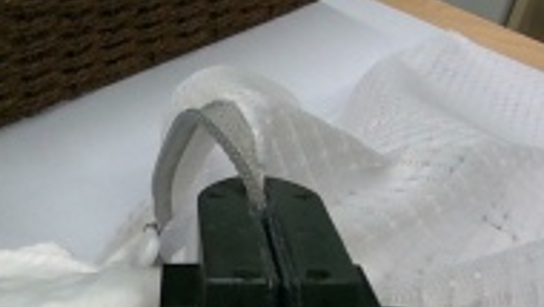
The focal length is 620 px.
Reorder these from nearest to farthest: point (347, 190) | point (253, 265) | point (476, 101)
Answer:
point (253, 265)
point (347, 190)
point (476, 101)

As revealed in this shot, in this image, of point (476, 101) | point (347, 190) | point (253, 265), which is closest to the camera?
point (253, 265)

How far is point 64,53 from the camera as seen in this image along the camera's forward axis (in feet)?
1.030

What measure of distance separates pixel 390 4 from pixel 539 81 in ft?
0.456

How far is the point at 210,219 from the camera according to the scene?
96mm

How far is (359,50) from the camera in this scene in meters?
0.413

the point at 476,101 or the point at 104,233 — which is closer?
the point at 104,233

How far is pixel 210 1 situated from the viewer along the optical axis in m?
0.380

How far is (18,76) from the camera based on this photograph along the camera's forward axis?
0.980 feet

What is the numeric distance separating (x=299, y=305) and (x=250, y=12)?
1.153 feet

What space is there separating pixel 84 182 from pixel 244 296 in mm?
221

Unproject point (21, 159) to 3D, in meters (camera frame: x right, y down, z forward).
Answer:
(-0.122, 0.003, 0.291)

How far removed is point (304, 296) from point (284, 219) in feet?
0.063

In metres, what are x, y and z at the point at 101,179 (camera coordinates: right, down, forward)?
(-0.081, 0.012, 0.287)

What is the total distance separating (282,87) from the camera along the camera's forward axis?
0.365 metres

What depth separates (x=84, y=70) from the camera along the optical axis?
0.329m

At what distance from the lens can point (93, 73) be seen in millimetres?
335

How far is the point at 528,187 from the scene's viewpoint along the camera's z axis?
281 millimetres

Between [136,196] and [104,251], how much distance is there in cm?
3.8

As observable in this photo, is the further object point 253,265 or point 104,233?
point 104,233

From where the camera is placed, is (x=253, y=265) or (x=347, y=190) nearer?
(x=253, y=265)

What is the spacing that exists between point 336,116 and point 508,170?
0.325ft

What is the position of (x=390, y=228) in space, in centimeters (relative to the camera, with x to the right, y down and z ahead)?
(4.5, 2.9, 24.8)
